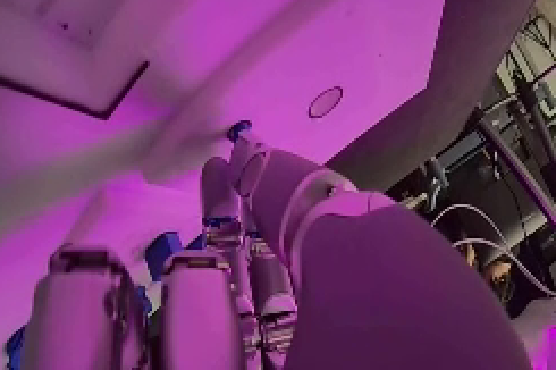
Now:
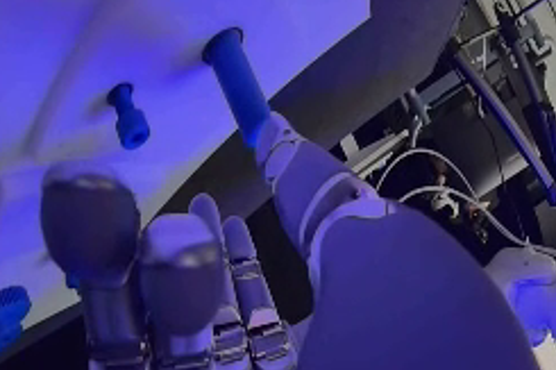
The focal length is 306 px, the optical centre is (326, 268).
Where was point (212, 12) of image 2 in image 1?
[329, 73]
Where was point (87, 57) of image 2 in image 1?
[229, 88]
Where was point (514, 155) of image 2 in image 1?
[532, 213]
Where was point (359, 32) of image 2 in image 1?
[412, 102]
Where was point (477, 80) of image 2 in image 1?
[498, 142]
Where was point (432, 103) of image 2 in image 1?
[449, 167]
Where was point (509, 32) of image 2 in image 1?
[527, 97]
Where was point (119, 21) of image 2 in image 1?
[266, 62]
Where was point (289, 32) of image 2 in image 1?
[368, 97]
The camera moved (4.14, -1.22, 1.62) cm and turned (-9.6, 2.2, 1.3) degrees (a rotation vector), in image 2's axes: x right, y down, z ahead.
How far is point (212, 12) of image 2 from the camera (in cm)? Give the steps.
Match in image 1: (329, 73)
Lens distortion: too large to triangulate
Estimated depth ≈ 10.5 cm
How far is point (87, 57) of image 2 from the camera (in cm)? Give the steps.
Match in image 1: (229, 88)
Lens distortion: too large to triangulate
Estimated depth ≈ 7.8 cm
